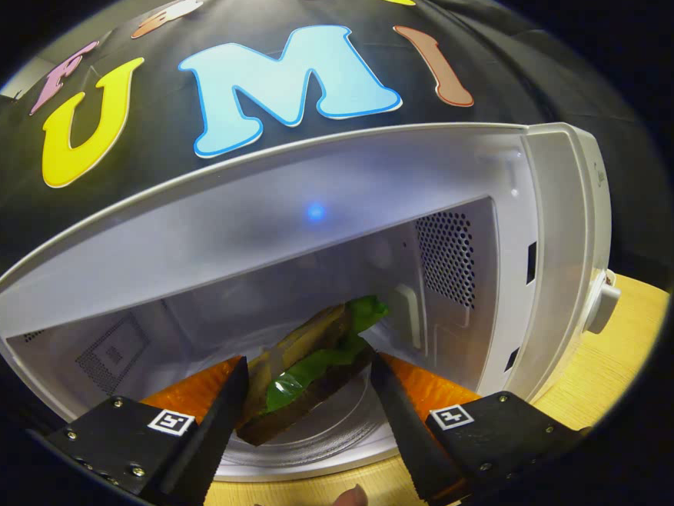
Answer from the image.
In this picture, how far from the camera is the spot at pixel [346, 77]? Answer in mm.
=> The spot at pixel [346, 77] sits about 339 mm away.
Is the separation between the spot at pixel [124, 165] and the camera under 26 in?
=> yes
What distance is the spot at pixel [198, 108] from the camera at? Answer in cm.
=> Somewhere near 29.9 cm.
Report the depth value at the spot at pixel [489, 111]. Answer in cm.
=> 44.3 cm, roughly.
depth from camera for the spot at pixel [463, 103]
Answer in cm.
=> Roughly 41.8 cm.
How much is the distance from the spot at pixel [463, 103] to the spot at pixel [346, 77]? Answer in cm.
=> My estimate is 28.2 cm.
